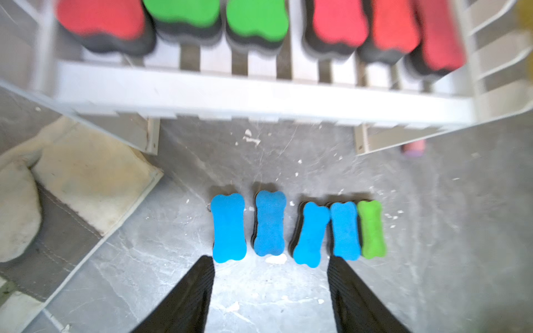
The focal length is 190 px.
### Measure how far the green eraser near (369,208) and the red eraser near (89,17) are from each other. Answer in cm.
30.5

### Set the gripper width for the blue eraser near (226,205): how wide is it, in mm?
33

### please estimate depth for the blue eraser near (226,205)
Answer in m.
0.218

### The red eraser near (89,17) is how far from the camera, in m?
0.088

